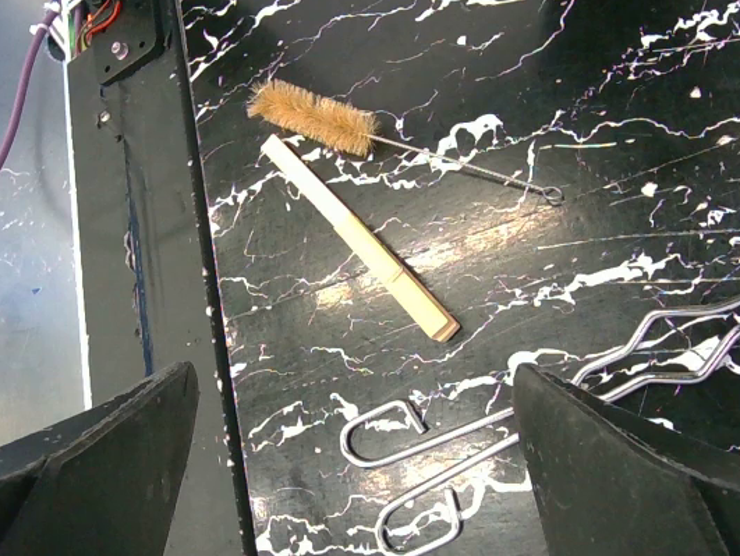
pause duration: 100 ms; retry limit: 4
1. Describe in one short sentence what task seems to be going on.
A gripper seems to be positioned to pick up one of the loose items in front of it.
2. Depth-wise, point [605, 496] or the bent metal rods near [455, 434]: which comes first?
Point [605, 496].
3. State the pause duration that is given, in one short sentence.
The pause duration is 100 ms.
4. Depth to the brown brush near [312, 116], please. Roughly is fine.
Roughly 0.33 meters.
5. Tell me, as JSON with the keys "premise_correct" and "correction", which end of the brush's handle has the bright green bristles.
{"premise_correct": false, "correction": "The brush's bristles are golden brown, not bright green; they are at the left end of its handle."}
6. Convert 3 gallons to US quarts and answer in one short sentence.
3 US gallons is 12 US quarts.
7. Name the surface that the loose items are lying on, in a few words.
A black, white-veined marble-look surface
